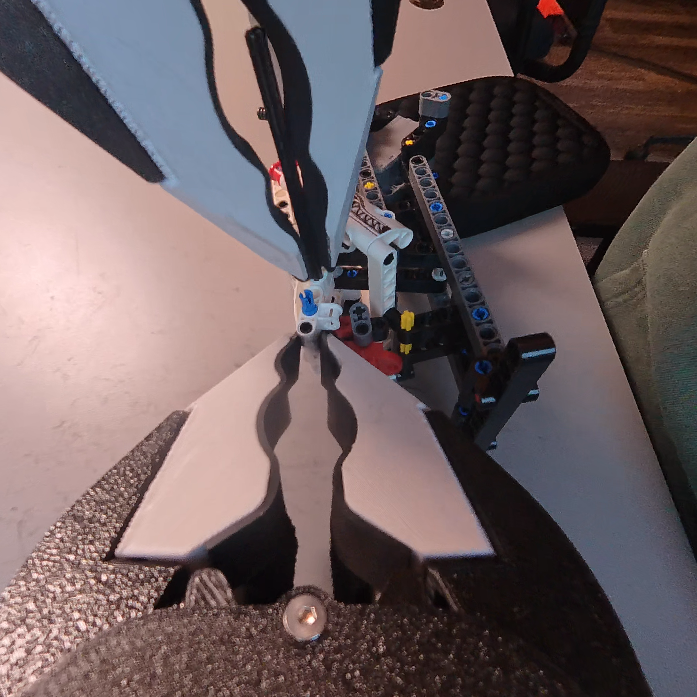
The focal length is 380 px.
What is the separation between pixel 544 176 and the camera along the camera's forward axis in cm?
26.5

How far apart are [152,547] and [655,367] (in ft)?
0.74

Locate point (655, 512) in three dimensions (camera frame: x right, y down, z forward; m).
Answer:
(0.138, 0.076, 0.179)

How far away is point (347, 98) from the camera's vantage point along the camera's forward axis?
10.1cm

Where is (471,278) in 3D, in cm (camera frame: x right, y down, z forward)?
(4.4, -2.4, 14.5)

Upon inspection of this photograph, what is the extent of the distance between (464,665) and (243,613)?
0.096 ft

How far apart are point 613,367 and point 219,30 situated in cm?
42.0

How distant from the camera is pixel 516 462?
183mm

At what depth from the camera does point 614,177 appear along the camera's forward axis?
405 millimetres

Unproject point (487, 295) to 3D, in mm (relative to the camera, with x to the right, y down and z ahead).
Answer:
(80, -29, 234)

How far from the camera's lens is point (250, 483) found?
7.3cm

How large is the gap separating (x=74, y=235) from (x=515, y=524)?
0.27 meters

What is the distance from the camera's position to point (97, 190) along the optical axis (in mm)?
244

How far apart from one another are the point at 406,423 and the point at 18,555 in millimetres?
167

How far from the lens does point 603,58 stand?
2.01 metres

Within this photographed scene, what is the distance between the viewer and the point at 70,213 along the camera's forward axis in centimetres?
23.1

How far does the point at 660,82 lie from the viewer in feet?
6.36
